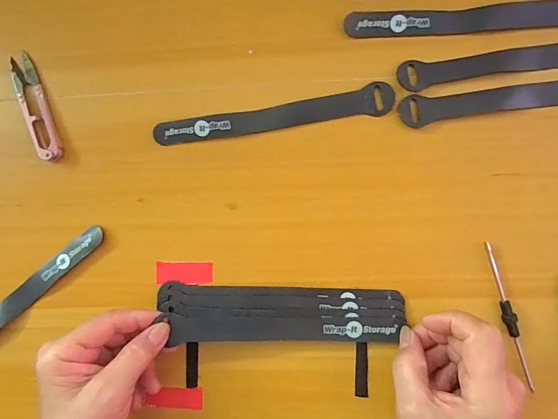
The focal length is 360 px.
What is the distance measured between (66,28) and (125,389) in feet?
0.991

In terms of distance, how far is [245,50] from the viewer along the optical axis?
1.006 ft

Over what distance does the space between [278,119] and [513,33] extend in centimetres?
19.4

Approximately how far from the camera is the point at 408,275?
11.53 inches

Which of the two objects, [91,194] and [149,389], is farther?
[91,194]

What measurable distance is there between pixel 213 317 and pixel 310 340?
0.082 meters

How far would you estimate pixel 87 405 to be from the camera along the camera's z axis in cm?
23.2

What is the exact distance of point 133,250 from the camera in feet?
1.015

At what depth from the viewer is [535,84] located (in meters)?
0.285

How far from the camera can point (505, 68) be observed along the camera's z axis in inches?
11.29

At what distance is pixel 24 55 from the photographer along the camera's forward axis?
322 mm

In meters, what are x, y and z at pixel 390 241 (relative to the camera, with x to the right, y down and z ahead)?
(0.090, 0.026, 0.296)

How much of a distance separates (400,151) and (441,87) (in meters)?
0.060

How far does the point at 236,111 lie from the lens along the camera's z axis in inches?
11.82

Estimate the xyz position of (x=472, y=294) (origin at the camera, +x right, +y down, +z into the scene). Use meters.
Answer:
(0.149, 0.065, 0.285)

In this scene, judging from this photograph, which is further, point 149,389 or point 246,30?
point 246,30

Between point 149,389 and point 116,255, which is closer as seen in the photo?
point 149,389

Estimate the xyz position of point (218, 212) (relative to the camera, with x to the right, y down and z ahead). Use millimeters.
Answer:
(-51, 3, 304)

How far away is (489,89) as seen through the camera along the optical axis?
288 millimetres

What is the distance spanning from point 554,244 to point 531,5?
0.187m

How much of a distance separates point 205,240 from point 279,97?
0.134m
